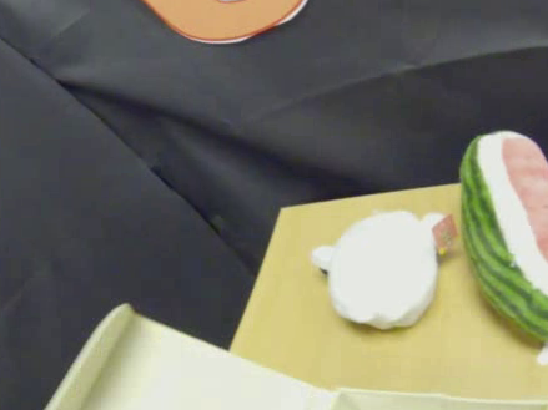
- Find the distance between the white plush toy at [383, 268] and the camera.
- ~465 mm.
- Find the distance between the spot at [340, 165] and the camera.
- ~800 mm.
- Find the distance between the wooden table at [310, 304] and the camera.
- ~621 mm.
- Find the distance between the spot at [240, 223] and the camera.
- ~979 mm.
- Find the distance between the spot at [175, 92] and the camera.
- ~741 mm.
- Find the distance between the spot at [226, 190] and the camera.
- ~909 mm.
